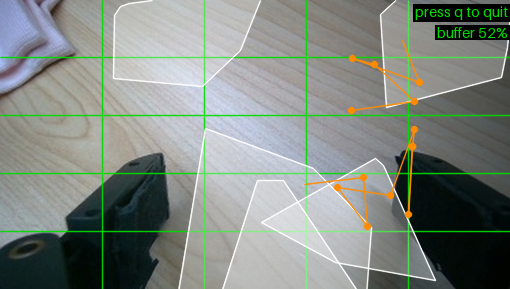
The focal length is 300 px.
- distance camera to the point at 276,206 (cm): 10
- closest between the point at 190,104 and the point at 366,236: point at 366,236
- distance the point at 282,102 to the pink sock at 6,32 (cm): 13
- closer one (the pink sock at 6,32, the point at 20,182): point at 20,182
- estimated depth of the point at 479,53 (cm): 14
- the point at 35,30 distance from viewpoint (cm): 14
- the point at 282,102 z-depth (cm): 12
